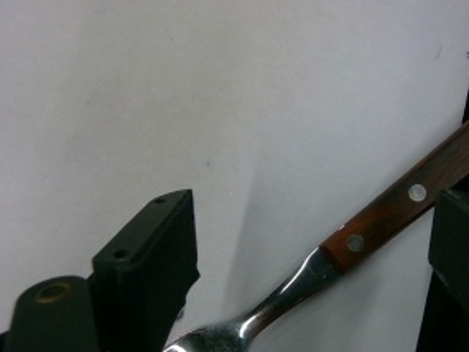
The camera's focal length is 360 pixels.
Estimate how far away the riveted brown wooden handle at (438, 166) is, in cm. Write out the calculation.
Real size ≈ 1.3 cm
Edges: (429, 155), (453, 184)
Size in the image = √((453 − 429)² + (184 − 155)²) = 38 px
Distance = focal length × real size ÷ size in the image = 360 × 1.3 ÷ 38 = 12.3 cm
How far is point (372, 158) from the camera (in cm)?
13.1
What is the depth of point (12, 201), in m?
0.138
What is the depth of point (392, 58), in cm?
13.6
